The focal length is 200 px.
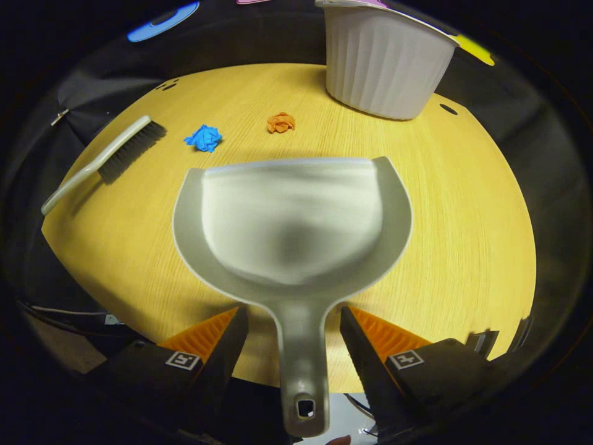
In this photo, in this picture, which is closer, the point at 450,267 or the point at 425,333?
the point at 425,333

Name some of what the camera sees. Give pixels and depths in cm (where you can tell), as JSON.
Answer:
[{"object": "dustpan", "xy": [293, 228], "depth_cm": 17.5}, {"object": "garbage bin", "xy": [382, 62]}]

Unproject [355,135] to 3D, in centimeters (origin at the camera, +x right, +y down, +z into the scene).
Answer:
(7.8, -13.0, 23.1)

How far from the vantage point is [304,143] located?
0.22 metres

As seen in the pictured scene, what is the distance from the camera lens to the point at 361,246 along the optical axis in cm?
16.6

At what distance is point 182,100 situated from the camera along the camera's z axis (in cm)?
30.0

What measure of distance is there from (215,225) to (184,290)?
76 mm

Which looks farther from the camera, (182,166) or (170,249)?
(182,166)

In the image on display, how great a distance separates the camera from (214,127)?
0.796 ft

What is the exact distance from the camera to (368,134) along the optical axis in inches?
9.15

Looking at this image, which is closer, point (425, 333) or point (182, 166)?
point (425, 333)

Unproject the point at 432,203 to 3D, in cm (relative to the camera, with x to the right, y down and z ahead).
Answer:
(15.7, -2.7, 18.9)

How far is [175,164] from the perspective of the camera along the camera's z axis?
8.43 inches

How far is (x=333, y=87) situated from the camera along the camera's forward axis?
0.800ft

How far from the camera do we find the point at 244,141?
0.744ft

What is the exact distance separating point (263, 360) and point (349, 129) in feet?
1.03

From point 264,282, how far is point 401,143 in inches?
10.29

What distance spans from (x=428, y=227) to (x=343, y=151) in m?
0.14
